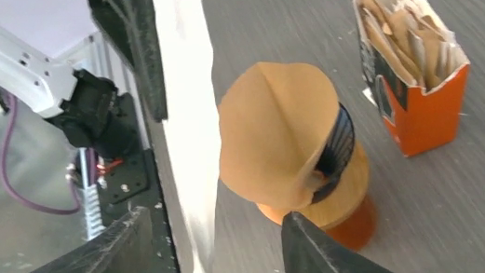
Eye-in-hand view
How far away from the viewer does the paper at (181, 24) sit?
The paper at (181, 24) has a depth from the camera of 15.3 centimetres.

Tell me the sideways offset of the brown filter at (279, 103) relative to the end effector.
For the fingers to line up with the brown filter at (279, 103), the hand should shift 4.8 centimetres right.

Would the hand remain short of the brown filter at (279, 103) following a 26 centimetres forward move along its axis?
no

sideways move needed to align with the paper at (181, 24)?
The side offset from the fingertips to the paper at (181, 24) works out to 1.3 centimetres left.

